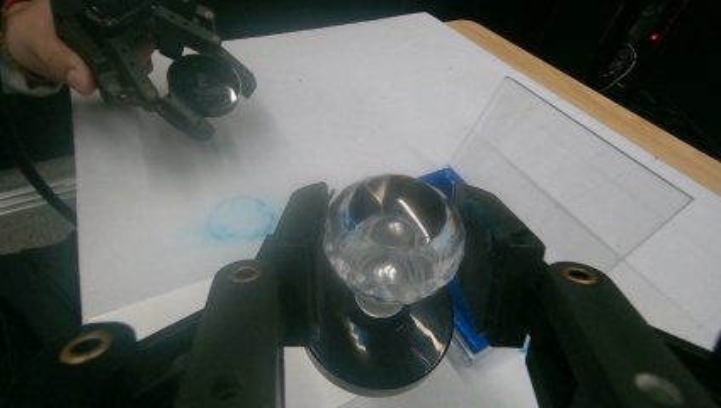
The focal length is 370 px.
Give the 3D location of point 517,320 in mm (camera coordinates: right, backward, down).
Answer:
(35, -81, 26)

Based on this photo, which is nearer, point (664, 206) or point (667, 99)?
point (664, 206)

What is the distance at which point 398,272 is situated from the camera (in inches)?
3.28

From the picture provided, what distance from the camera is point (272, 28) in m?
0.59

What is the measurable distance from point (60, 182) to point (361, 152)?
3.764 ft

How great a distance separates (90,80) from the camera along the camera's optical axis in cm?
24.8

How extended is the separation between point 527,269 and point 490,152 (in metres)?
0.22

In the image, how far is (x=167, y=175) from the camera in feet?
0.99

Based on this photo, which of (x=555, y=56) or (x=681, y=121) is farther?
(x=681, y=121)

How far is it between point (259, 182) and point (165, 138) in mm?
106

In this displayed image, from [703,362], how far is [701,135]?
77.38 inches

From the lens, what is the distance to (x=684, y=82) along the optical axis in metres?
1.52

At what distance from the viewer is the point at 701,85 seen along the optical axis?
145.6 cm

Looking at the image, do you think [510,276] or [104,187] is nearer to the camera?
[510,276]

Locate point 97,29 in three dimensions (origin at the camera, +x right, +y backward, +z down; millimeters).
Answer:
(-175, -245, -117)

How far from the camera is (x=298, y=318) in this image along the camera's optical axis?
8.1 centimetres

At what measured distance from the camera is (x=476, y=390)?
20.5 centimetres

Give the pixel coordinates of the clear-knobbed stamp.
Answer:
[391,230]
